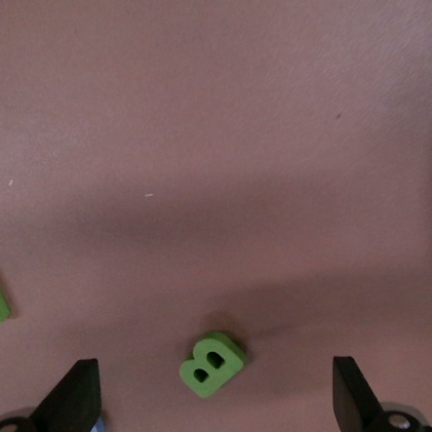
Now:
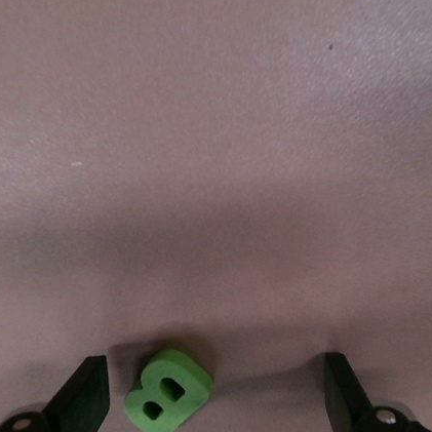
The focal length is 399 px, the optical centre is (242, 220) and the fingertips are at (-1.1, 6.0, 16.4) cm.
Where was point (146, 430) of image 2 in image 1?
[195, 390]
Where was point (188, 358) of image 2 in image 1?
[227, 338]
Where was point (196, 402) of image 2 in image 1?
[233, 370]
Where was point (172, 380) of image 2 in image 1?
[216, 353]
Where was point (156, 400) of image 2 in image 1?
[203, 368]
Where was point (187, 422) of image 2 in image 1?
[227, 384]
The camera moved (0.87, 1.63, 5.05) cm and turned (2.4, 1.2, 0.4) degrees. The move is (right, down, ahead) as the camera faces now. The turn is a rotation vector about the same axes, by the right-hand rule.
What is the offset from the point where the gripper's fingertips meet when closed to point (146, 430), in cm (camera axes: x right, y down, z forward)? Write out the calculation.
In image 1: (195, 390)
Lens distortion: small
With the camera's turn undone = (195, 390) rotated by (-2.4, -1.2, -0.4) degrees = (187, 411)
Shift in x = 187 - 146 = 41 px
Pixels from centre = 187 - 242 = -55 px
Depth = (focal length * move right - pixels from centre * move ahead) / shift = (399 * 0.87 - (-55) * 5.05) / 41 = (347.13 - (-277.75)) / 41 = 624.88 / 41 = 15.2 cm
Right of the camera = (x - centre x) * depth / focal length = (146 - 242) * 15.2 / 399 = -3.7 cm
Down from the camera = (y - centre y) * depth / focal length = (430 - 220) * 15.2 / 399 = 8.0 cm
From the fingertips = (right, down, depth) - fingertips = (-3.7, 8.0, 15.2) - (-1.1, 6.0, 16.4) = (-2.6, 2.0, -1.2) cm
Between the fingers? no
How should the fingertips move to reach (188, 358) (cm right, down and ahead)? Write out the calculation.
In image 1: (227, 338)
Lens distortion: small
With the camera's turn undone = (227, 338) rotated by (-2.4, -1.2, -0.4) degrees = (219, 357)
Shift in x = 219 - 188 = 31 px
Pixels from centre = 219 - 242 = -23 px
Depth = (focal length * move right - pixels from centre * move ahead) / shift = (399 * 0.87 - (-23) * 5.05) / 31 = (347.13 - (-116.15)) / 31 = 463.28 / 31 = 14.9 cm
Right of the camera = (x - centre x) * depth / focal length = (188 - 242) * 14.9 / 399 = -2.0 cm
Down from the camera = (y - centre y) * depth / focal length = (358 - 220) * 14.9 / 399 = 5.2 cm
From the fingertips = (right, down, depth) - fingertips = (-2.0, 5.2, 14.9) - (-1.1, 6.0, 16.4) = (-0.9, -0.8, -1.5) cm
Between the fingers? yes
